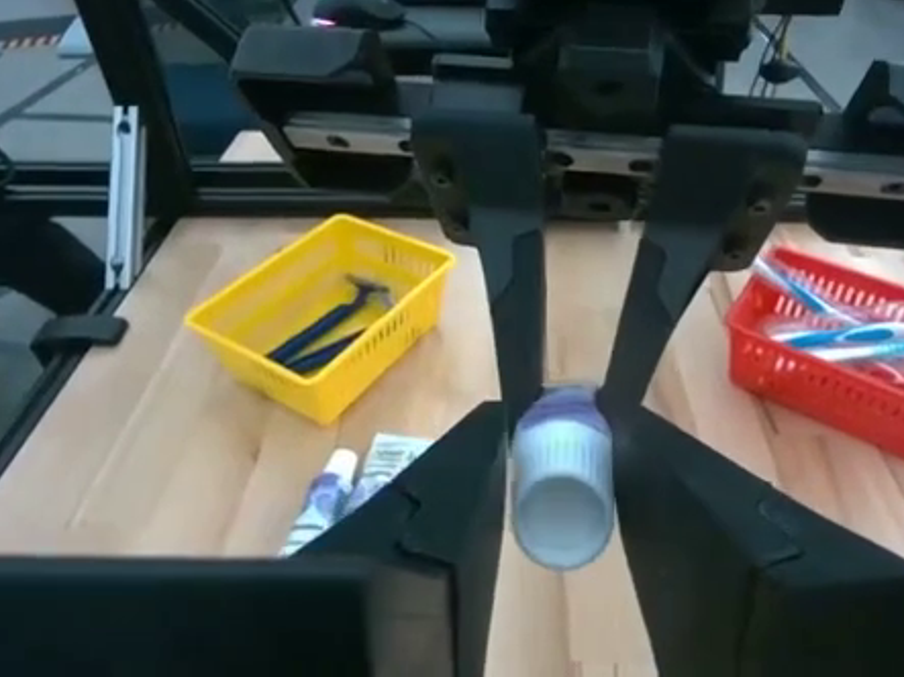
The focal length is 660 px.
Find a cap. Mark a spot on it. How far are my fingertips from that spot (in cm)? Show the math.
Where the fingertips would meet: pixel (572, 426), depth ≈ 10.9 cm
Cap: pixel (562, 514), depth ≈ 9.6 cm
Forward = object depth - fingertip depth = 9.6 - 10.9 = -1.3 cm
Right of the fingertips ≈ -0.3 cm
Down from the fingertips ≈ 1.1 cm
Straight-line distance = √(forward² + right² + down²) = √((-1.3)² + (-0.3)² + 1.1²) = 1.7 cm
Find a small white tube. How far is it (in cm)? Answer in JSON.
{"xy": [331, 486], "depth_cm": 36.5}
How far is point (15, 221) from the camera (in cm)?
62.0
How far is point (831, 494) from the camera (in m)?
0.391
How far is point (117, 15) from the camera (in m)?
0.497
